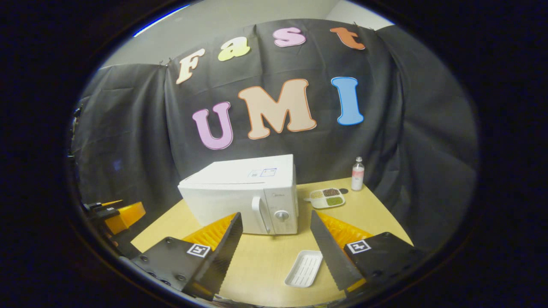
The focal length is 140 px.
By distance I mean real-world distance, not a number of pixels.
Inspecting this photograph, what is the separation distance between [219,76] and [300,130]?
23.10 inches

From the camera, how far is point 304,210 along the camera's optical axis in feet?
1.808

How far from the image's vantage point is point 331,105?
60.6cm

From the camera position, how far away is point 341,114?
0.619 metres

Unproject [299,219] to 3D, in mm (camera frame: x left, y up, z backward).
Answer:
(-101, -281, -499)

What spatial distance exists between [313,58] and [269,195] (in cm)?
76.0

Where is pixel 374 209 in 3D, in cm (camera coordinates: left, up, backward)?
(-41.4, -24.4, -41.5)

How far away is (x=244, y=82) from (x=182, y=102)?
46.3 cm

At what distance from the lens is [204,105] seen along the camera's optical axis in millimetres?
691

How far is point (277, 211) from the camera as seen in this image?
0.359 metres

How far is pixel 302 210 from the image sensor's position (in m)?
0.553

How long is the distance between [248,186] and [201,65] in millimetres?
885

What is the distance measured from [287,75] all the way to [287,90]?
9.5 centimetres

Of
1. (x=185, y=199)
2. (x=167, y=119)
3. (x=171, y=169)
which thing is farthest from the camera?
(x=171, y=169)

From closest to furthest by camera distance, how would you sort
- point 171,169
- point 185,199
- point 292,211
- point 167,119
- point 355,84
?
point 292,211, point 185,199, point 355,84, point 167,119, point 171,169

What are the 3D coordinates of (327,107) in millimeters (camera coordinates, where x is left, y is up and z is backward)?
(-268, 287, -614)

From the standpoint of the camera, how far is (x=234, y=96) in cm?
64.4

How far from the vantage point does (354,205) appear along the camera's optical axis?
487 millimetres

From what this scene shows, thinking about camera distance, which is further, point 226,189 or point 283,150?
point 283,150

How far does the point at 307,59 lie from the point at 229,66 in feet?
1.414

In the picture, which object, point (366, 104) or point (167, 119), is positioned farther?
point (167, 119)

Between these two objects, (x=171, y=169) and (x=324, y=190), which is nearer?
(x=324, y=190)

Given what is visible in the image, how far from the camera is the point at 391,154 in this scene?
657 mm
